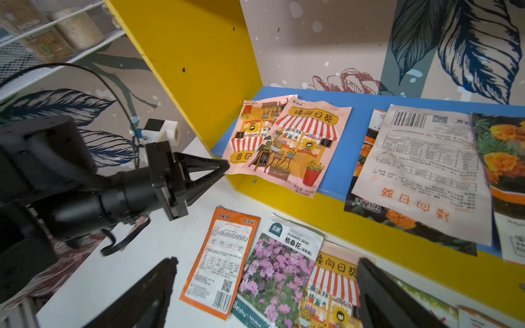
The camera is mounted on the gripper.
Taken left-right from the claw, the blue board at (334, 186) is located nine centimetres to the right.
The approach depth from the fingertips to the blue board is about fourteen centimetres.
